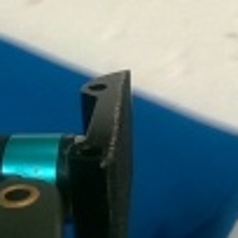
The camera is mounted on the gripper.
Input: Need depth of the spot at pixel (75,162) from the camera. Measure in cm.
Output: 7.9
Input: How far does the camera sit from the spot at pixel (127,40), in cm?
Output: 19.4
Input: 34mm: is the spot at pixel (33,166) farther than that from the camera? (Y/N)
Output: Y
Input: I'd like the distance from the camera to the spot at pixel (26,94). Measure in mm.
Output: 181
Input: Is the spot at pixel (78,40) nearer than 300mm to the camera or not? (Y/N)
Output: Y
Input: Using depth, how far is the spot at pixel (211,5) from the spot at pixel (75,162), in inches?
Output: 5.3
